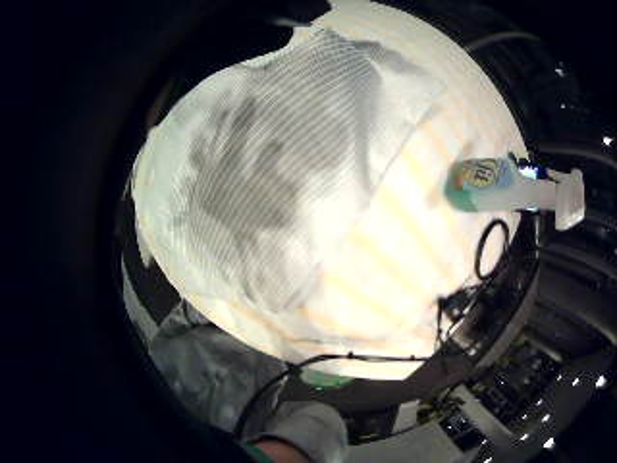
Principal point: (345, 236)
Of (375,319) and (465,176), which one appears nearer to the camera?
(465,176)

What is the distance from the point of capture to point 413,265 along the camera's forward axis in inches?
8.56

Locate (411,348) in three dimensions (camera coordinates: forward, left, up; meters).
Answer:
(0.294, -0.172, -0.289)

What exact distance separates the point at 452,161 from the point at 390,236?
169 mm

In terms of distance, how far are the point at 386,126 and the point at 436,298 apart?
12.33 inches

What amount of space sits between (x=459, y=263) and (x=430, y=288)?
0.267ft

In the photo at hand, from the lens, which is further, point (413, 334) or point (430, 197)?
point (413, 334)

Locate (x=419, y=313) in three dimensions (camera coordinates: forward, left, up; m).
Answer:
(0.255, -0.152, -0.157)

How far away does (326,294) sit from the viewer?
0.206m

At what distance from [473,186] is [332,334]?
0.325 m

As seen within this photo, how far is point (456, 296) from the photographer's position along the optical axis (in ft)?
0.828

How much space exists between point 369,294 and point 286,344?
191 millimetres

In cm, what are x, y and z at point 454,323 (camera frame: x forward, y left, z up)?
(25.8, -26.0, -20.7)

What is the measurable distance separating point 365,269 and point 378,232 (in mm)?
56

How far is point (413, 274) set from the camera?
223 millimetres

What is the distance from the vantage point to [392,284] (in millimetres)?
221

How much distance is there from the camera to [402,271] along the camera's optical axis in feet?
0.713

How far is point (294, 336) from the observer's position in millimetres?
222

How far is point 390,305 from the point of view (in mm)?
234

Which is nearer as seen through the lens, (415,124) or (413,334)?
(415,124)

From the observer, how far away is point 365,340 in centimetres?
25.3
